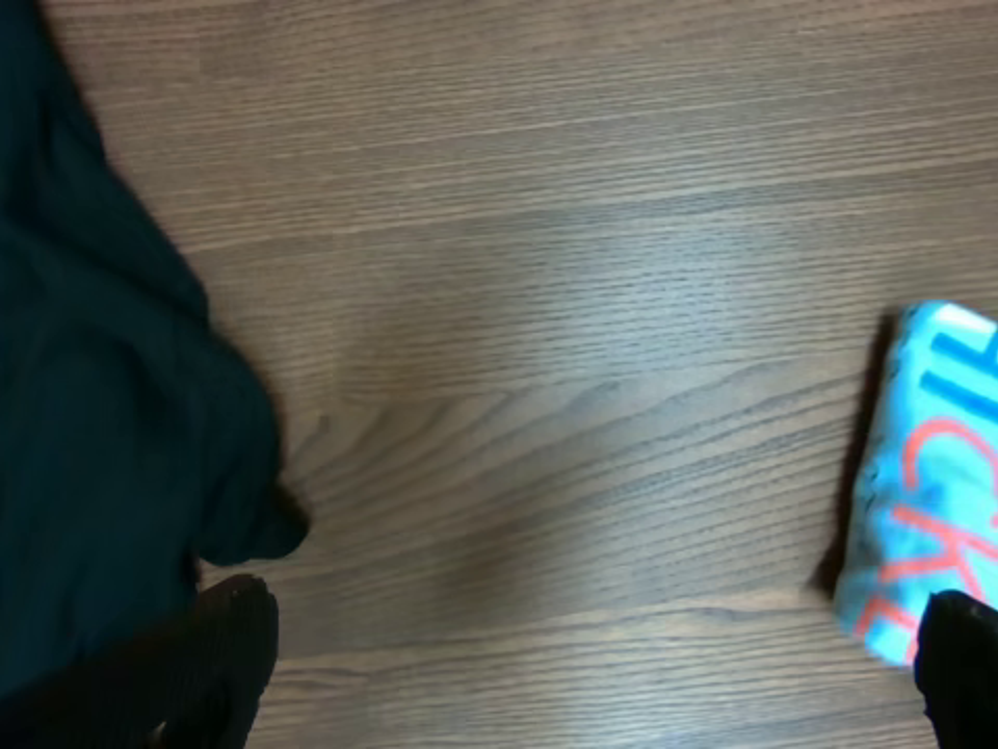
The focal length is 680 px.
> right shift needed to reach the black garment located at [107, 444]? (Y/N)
N
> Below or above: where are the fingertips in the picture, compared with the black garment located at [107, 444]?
below
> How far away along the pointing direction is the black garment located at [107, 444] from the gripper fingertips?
188 millimetres
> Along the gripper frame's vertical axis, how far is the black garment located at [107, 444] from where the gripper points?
down: 89 millimetres
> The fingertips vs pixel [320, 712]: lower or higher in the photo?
higher
